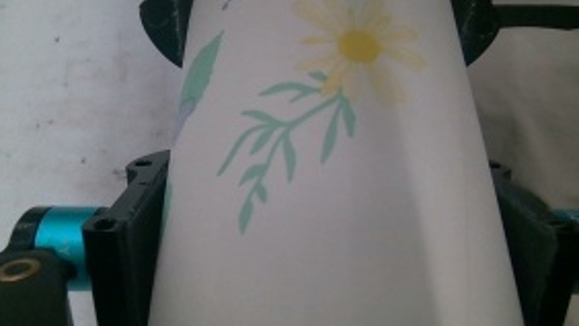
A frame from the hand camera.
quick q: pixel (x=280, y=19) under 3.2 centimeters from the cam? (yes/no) no
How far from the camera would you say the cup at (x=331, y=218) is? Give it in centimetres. 6.2
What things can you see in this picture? white flower-printed object, black gripper parts, teal cylinders, pale surface
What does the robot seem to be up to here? It seems to be gripping or handling a white object with a floral print.
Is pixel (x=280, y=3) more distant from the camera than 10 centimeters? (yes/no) no
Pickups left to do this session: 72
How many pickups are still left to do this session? There are 72 pickups left to do this session.
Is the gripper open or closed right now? The gripper is open, with its jaws spread apart on either side of an object.
